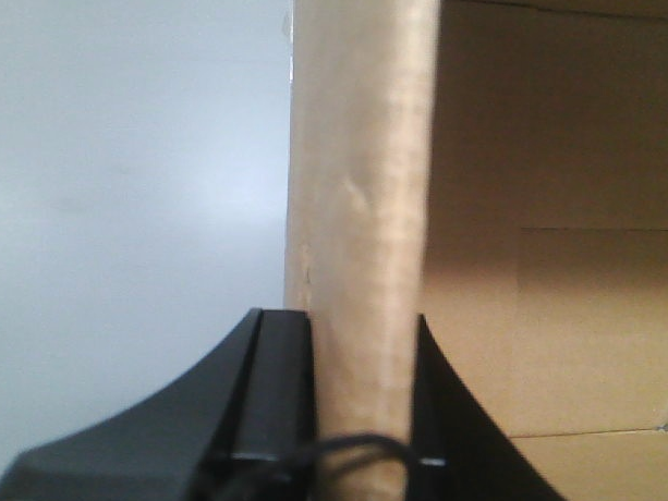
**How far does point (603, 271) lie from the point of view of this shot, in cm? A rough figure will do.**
About 35 cm.

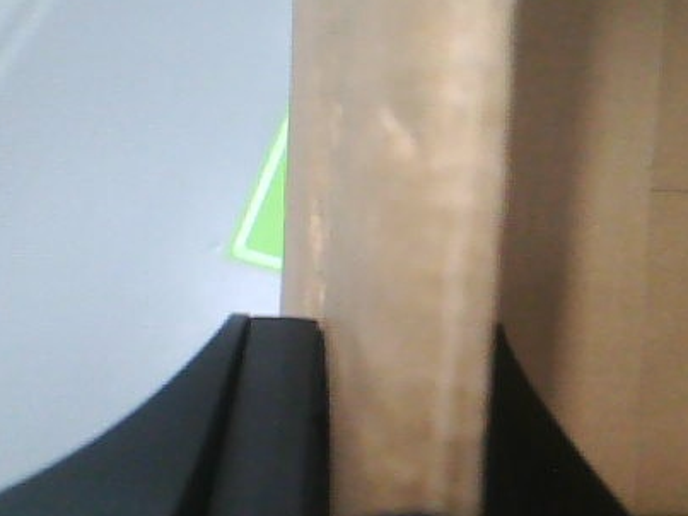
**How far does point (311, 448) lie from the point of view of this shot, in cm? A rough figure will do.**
About 9 cm.

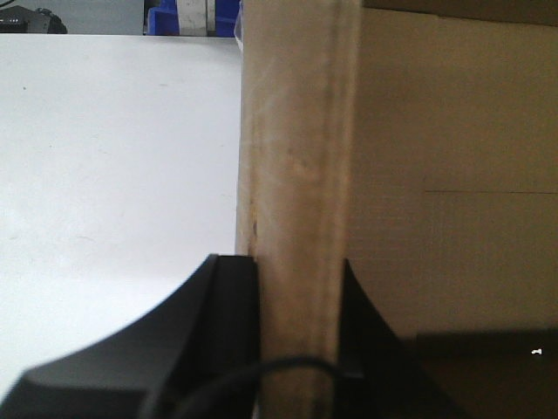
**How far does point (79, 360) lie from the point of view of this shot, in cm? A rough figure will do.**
About 6 cm.

